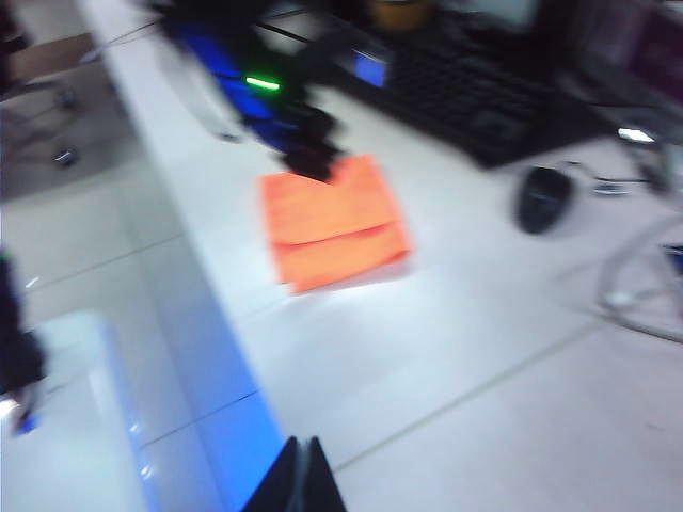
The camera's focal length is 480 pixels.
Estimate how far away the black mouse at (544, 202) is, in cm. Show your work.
Real size ≈ 5.4 cm
Edge pixels: (521, 191), (565, 213)
Apparent size = √((565 − 521)² + (213 − 191)²) = 49 px
Depth = focal length × real size / apparent size = 480 × 5.4 / 49 = 52.9 cm
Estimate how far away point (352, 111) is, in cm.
72.4
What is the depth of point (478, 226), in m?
0.578
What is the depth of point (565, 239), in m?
0.563
